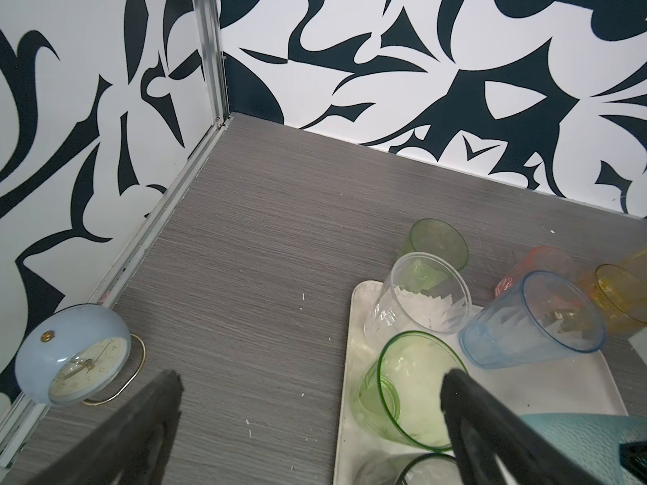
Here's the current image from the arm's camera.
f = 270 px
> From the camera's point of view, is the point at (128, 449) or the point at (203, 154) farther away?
The point at (203, 154).
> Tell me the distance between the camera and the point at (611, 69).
0.467 metres.
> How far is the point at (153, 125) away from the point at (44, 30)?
0.171 metres.
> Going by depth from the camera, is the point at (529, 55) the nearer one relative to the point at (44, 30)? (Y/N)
N.
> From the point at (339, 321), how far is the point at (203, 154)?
0.386 metres.
